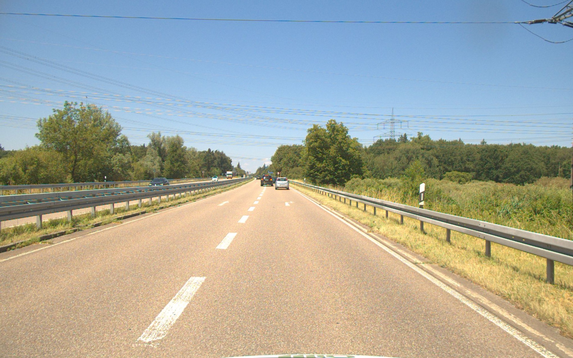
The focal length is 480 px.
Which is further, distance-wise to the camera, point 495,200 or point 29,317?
point 495,200

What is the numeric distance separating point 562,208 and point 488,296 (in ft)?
62.8

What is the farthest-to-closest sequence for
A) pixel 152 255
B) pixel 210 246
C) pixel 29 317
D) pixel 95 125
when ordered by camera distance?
pixel 95 125
pixel 210 246
pixel 152 255
pixel 29 317

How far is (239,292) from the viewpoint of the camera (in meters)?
6.49

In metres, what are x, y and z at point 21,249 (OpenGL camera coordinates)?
(-5.82, -1.51, -10.38)

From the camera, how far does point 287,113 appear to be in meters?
57.9

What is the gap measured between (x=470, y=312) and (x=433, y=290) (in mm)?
1107

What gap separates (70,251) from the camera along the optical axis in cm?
988

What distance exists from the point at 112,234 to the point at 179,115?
52926 mm

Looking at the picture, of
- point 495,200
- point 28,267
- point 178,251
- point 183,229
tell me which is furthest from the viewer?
point 495,200

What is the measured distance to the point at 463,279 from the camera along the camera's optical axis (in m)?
7.34

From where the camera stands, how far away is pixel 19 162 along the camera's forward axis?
185 feet

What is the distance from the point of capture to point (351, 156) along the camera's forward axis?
79.3 meters

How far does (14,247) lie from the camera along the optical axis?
10.1 meters

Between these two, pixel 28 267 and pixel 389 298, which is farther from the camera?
pixel 28 267

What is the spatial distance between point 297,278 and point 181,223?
9557 millimetres

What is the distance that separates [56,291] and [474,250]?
7242mm

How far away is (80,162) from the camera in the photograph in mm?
68108

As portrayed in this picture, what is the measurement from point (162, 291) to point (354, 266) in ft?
11.3

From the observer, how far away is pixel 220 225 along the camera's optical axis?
1520cm

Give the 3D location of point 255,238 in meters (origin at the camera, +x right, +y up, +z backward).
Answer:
(-0.90, -1.49, -12.14)

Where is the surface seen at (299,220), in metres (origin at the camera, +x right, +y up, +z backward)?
(0.30, -1.51, -17.05)

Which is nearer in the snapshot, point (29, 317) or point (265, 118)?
point (29, 317)
